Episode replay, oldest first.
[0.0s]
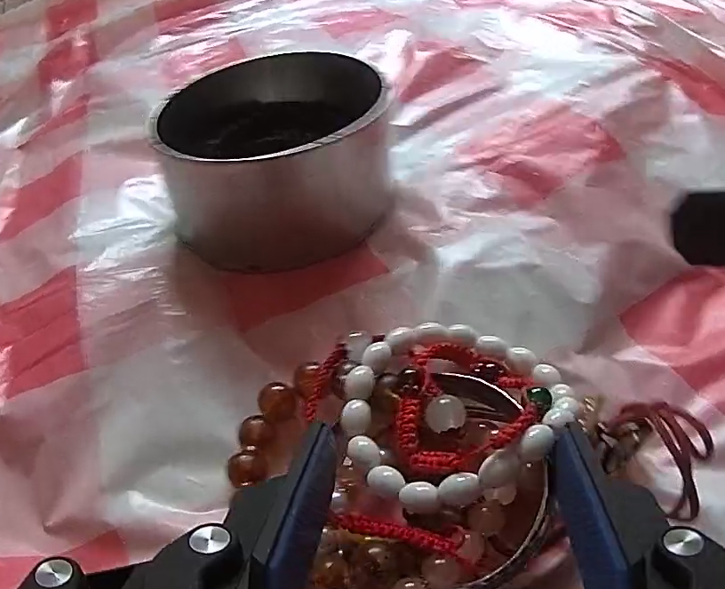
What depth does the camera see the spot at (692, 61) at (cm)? 24.8 cm
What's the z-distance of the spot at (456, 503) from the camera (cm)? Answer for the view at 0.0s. 10.8 cm
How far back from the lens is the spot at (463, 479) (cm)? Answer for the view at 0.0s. 11.0 cm
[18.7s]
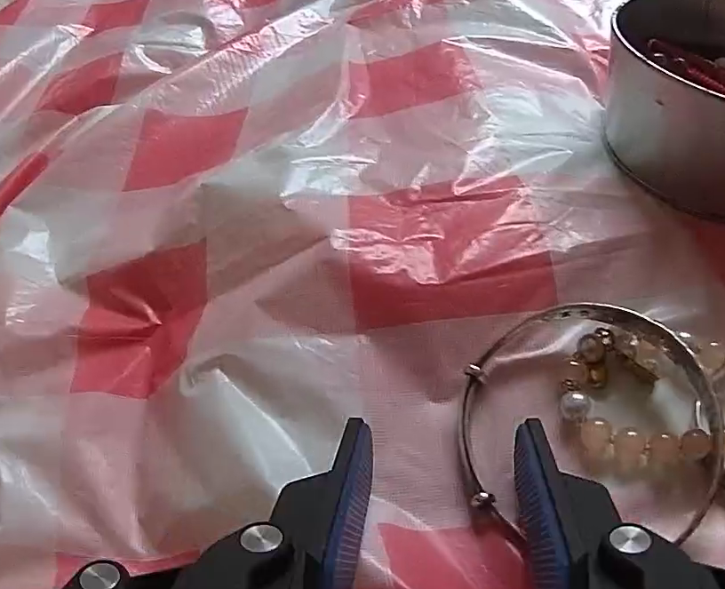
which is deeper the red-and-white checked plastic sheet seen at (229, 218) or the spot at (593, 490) the red-and-white checked plastic sheet seen at (229, 218)
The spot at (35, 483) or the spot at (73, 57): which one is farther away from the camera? the spot at (73, 57)
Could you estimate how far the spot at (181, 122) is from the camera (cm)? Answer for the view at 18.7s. 25.9 cm
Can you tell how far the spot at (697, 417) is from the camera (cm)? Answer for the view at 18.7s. 11.5 cm
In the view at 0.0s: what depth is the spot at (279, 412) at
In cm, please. 14.3 cm
